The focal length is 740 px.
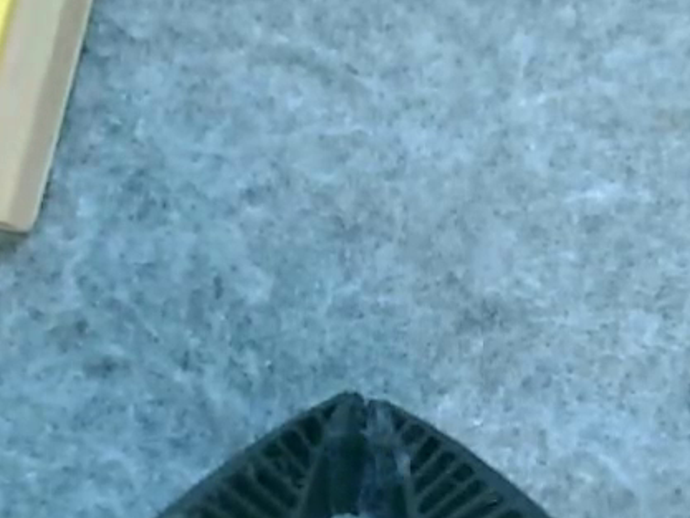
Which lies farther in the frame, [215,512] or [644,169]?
[644,169]

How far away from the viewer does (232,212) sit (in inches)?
5.72

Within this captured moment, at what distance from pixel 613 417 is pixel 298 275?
63 mm

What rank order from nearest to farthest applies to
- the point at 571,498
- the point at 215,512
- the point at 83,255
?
the point at 215,512, the point at 571,498, the point at 83,255

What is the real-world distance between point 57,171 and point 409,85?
0.071 metres

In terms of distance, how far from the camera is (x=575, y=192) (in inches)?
5.39

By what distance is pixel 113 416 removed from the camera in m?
0.142

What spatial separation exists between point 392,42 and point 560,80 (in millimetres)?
33

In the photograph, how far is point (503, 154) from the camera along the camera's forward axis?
0.140 metres

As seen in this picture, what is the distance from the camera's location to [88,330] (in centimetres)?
14.5

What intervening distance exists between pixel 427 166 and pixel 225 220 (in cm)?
4.0

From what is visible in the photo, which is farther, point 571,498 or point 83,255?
point 83,255

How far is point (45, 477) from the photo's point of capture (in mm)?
141

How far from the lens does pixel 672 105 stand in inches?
5.42

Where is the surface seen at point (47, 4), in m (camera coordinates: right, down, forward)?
(-0.056, -0.048, 0.149)

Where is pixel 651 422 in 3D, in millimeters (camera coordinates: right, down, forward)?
(54, 29, 128)

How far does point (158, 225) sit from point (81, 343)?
0.086 ft

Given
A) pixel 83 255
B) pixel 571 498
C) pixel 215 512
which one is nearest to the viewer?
pixel 215 512

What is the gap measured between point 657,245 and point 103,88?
0.367 ft

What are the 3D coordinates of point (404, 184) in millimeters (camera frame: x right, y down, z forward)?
(11, -14, 141)

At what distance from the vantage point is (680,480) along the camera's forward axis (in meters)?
0.126

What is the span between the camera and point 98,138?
0.152 m
